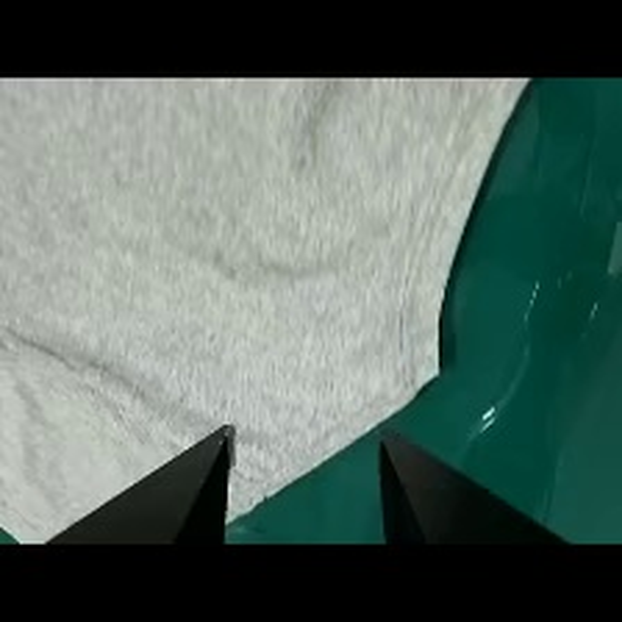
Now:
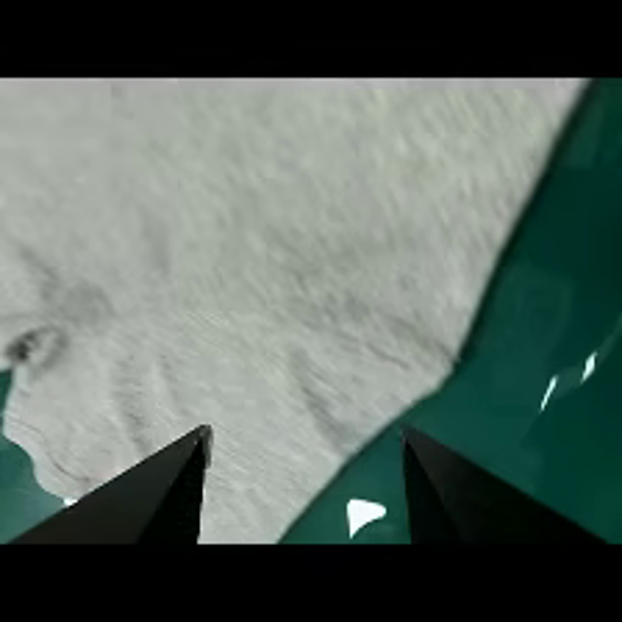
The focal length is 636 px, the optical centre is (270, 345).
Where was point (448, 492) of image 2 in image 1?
on the gripper
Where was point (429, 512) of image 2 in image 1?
on the gripper
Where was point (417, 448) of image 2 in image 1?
on the gripper
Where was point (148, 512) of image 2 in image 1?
on the gripper
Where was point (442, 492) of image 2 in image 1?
on the gripper
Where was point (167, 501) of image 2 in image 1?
on the gripper
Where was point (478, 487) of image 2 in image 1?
on the gripper
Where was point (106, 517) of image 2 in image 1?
on the gripper
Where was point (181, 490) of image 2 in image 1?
on the gripper
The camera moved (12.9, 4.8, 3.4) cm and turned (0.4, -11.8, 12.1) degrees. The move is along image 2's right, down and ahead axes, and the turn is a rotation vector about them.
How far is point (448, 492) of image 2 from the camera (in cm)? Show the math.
In image 1: it moves with the camera, so can't triangulate
Depth ≈ 12.4 cm
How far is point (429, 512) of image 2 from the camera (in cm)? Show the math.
In image 1: it moves with the camera, so can't triangulate
Depth ≈ 13.7 cm
